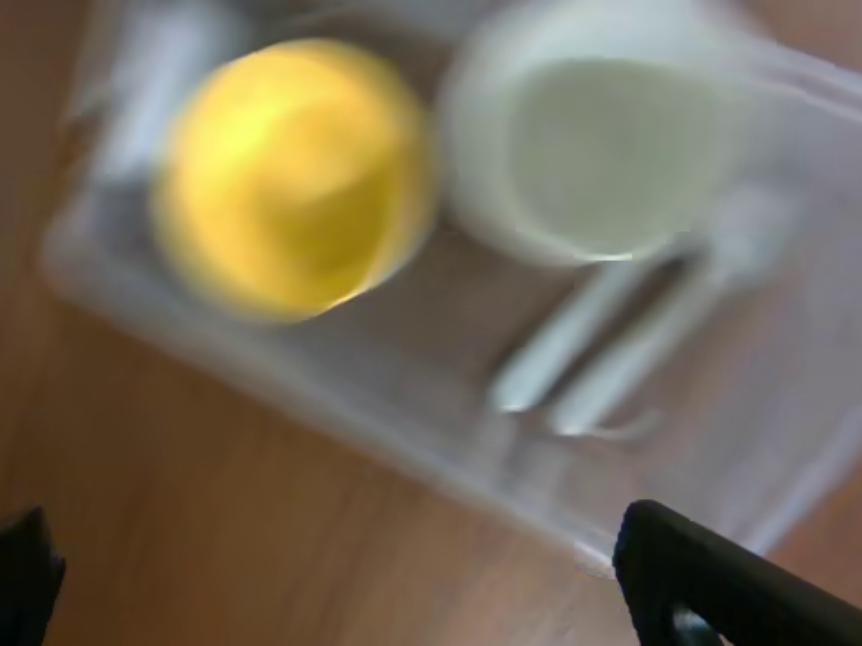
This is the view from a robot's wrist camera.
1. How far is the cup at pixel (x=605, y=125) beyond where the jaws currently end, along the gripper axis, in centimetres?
22.6 centimetres
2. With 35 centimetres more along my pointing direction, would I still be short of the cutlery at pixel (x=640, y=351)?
no
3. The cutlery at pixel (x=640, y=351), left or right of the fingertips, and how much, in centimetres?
right by 15.3 centimetres
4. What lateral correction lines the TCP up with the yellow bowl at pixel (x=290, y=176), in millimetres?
left by 29 millimetres
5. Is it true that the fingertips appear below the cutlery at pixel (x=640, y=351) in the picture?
yes
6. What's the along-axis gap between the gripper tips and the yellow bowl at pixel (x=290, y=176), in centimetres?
24.9 centimetres
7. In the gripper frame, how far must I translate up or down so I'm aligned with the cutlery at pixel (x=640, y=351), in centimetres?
down by 7.2 centimetres
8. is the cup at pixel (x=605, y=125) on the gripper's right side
yes
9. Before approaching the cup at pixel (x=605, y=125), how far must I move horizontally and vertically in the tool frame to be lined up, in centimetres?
right by 12.6 centimetres and up by 3.5 centimetres
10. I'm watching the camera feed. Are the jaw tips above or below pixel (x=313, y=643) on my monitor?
above
